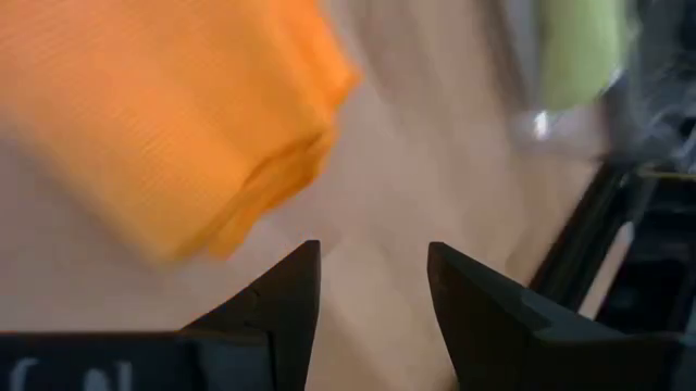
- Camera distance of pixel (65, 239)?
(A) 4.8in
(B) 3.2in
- (A) 4.8in
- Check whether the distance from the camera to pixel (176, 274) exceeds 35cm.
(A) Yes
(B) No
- (B) No
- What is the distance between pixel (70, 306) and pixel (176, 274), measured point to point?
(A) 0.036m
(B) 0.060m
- (A) 0.036m
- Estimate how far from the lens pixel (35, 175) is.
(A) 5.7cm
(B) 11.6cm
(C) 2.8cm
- (B) 11.6cm
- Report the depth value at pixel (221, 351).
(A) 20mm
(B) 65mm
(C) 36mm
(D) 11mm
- (C) 36mm
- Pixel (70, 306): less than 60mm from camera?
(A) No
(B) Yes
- (A) No
